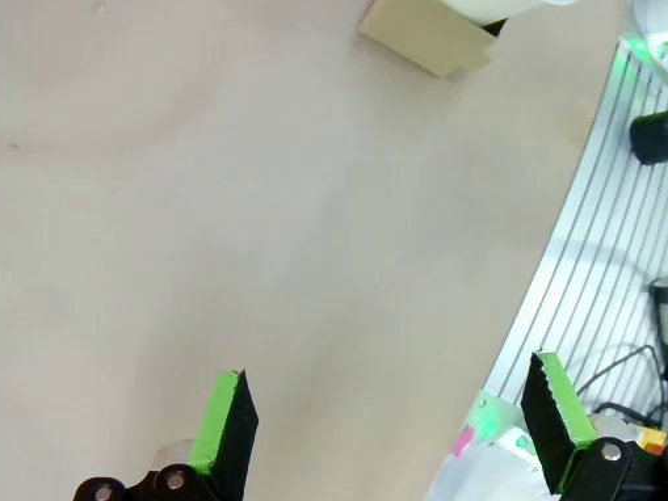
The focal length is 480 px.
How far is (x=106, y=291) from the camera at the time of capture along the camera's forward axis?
12.81 inches

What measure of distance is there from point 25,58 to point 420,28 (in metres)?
0.316

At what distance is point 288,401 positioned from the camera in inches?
14.12

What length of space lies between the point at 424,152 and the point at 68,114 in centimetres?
28.9

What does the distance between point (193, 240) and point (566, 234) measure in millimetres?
492

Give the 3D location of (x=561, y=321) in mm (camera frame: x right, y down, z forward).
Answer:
(310, 98, 596)

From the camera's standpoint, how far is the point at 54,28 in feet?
1.018

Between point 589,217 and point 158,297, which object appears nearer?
point 158,297

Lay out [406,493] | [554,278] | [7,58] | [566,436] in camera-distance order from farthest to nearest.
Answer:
[554,278] → [406,493] → [7,58] → [566,436]

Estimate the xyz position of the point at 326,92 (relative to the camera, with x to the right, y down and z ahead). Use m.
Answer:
(-0.007, -0.126, 0.366)

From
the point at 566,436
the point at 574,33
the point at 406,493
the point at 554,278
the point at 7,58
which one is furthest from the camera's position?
the point at 554,278

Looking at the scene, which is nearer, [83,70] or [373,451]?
[83,70]

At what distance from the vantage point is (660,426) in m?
0.641

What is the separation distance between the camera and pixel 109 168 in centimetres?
32.6

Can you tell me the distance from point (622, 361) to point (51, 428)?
0.744m

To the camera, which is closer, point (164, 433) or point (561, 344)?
point (164, 433)

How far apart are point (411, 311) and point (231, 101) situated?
0.220 m

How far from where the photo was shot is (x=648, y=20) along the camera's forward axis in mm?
608

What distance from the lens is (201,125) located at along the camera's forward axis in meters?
0.343

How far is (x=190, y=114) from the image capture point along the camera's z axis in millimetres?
341

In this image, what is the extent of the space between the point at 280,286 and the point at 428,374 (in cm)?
14.7

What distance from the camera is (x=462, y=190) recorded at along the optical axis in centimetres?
39.6

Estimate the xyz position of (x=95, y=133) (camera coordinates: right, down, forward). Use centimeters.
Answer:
(-18.1, -8.9, 32.2)
